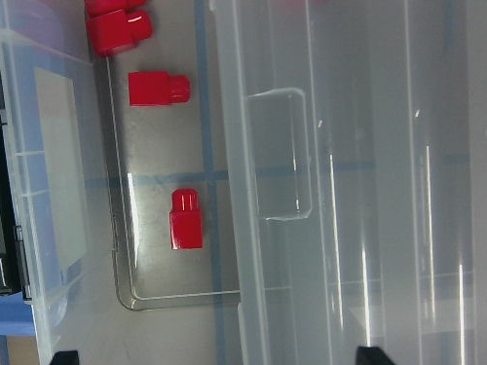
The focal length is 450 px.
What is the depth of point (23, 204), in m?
0.30
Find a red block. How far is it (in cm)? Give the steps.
Pixel: (184, 218)
Endpoints: (186, 189), (186, 248)
Size in pixels = 248 − 189 = 59 px
Physical size ≈ 5.8 cm
Distance from the camera = focal length × physical size / size in pixels = 450 × 5.8 / 59 = 44.2 cm
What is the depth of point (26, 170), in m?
0.30
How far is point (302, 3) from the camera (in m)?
0.44
